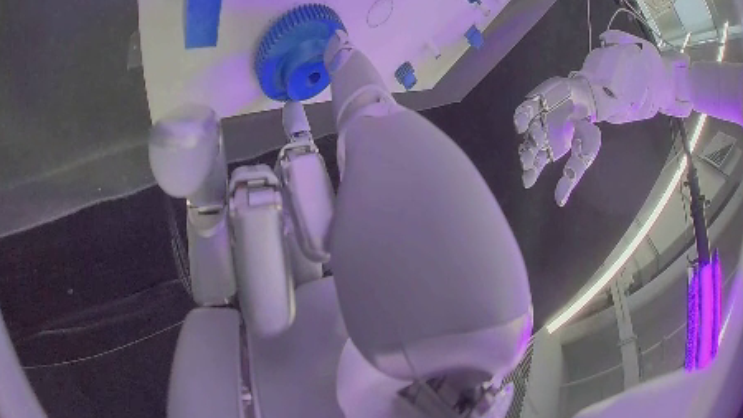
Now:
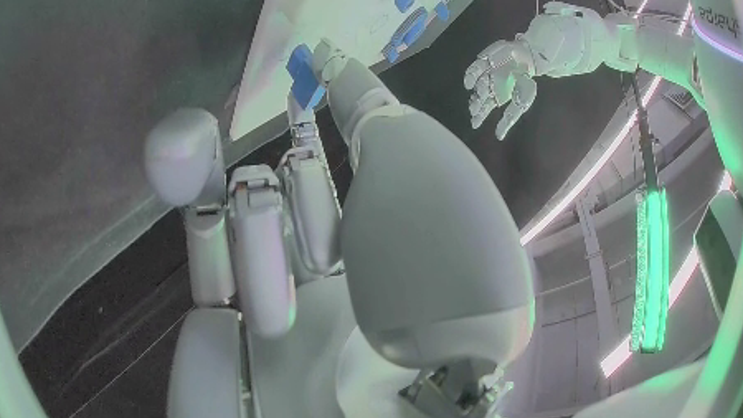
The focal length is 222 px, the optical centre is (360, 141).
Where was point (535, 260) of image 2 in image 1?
[563, 347]
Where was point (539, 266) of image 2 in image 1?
[566, 356]
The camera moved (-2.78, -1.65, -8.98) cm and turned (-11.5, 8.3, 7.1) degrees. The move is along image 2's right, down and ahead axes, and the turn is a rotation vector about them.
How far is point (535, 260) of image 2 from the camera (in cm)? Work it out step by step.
Same point in image 1: (563, 347)
Lens distortion: too large to triangulate
Estimated depth ≈ 185.6 cm
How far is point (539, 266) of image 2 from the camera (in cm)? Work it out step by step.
Same point in image 1: (566, 356)
Lens distortion: too large to triangulate
Estimated depth ≈ 184.1 cm
